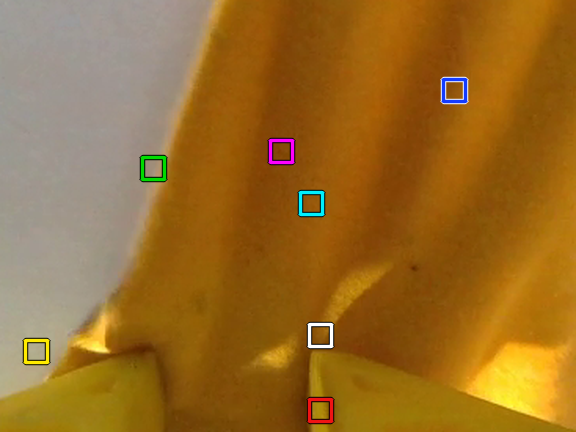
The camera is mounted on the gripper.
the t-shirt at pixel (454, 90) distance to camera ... 0.080 meters
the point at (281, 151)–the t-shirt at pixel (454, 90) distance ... 0.023 meters
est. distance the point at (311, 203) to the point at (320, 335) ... 0.020 meters
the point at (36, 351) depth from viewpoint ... 0.085 meters
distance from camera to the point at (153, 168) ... 0.078 meters
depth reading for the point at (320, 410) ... 0.084 meters
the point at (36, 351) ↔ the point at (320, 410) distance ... 0.040 meters
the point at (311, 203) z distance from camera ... 0.081 meters
